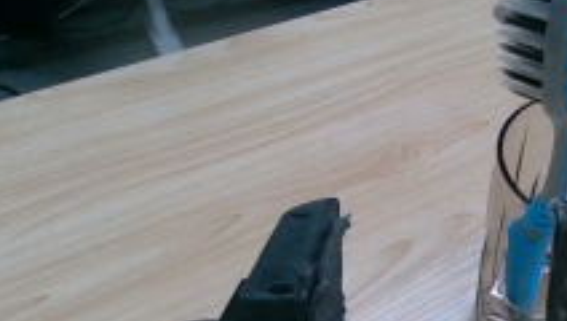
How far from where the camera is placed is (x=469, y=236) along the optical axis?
0.941ft

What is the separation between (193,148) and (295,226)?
0.273 m

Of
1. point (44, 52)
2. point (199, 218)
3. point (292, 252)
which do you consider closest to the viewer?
point (292, 252)

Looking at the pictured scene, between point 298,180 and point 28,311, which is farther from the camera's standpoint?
point 298,180

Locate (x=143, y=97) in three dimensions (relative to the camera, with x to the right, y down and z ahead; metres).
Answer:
(-0.088, -0.040, 0.406)

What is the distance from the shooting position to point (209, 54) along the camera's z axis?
1.437ft

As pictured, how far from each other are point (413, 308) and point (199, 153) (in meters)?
0.164

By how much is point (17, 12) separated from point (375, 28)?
4.339 feet

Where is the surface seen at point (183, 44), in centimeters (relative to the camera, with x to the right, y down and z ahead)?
(-26.1, -31.2, 169.6)

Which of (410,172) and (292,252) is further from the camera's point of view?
(410,172)

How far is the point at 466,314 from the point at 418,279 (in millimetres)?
29

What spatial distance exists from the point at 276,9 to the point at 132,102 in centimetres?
145.7

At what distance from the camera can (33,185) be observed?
1.160 feet

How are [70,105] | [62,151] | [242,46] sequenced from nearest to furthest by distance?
[62,151]
[70,105]
[242,46]

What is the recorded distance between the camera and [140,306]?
0.923ft

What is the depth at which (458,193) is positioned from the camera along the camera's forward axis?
1.017 ft

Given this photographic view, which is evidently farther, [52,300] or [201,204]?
[201,204]

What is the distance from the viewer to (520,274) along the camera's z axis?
5.84 inches

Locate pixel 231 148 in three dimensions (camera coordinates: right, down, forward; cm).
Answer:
(-2.9, -0.6, 35.9)

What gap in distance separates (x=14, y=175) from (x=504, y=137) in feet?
0.927

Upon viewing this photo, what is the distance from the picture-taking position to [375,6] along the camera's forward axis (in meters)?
0.471

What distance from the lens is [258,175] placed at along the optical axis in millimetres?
339

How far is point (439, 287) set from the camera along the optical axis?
0.266m
